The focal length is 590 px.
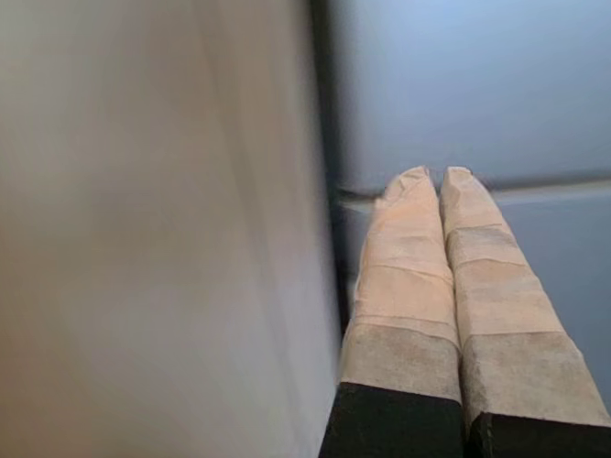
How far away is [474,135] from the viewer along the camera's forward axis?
56.5 cm

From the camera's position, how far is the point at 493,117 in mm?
554

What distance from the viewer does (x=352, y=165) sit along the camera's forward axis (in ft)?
1.97

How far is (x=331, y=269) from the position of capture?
70.9 cm

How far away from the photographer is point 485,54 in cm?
50.8

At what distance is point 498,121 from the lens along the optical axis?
0.55 meters

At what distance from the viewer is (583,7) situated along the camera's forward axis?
47.3cm

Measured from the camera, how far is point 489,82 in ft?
1.74
